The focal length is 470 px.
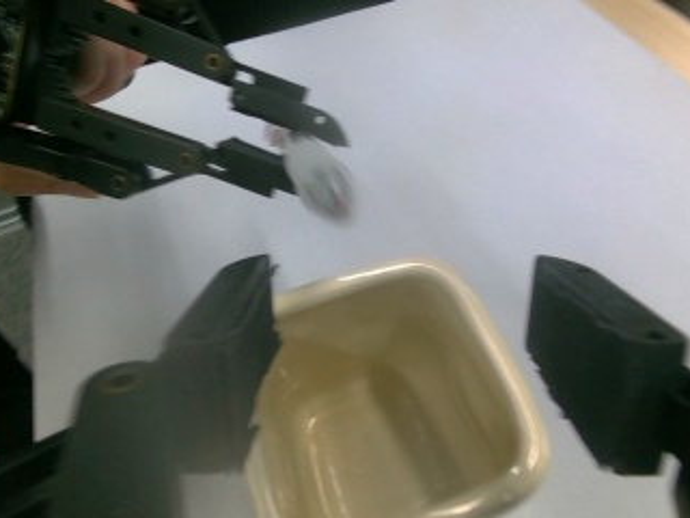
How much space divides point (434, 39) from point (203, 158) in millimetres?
341

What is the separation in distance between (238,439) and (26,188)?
5.56 inches

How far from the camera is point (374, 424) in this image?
9.20 inches

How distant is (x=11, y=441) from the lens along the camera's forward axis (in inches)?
15.84

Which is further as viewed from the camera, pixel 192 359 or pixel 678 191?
pixel 678 191

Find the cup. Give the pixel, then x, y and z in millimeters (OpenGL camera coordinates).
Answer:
(505,443), at (45, -52, -130)

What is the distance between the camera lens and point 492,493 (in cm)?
11.7

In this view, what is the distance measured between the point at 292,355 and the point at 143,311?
5.49 inches

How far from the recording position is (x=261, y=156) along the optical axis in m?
0.15

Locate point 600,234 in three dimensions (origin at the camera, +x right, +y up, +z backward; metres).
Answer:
(0.160, 0.015, -0.287)

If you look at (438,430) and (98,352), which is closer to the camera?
(438,430)

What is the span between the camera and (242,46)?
43.2cm

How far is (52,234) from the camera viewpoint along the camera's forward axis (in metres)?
0.32

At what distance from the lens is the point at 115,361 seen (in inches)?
10.40

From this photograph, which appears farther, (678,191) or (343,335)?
(678,191)

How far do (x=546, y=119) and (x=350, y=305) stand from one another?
0.27 m

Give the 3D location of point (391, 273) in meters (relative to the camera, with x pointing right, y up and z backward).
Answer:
(0.016, -0.005, -0.157)

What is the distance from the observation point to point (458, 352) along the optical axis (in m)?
0.16
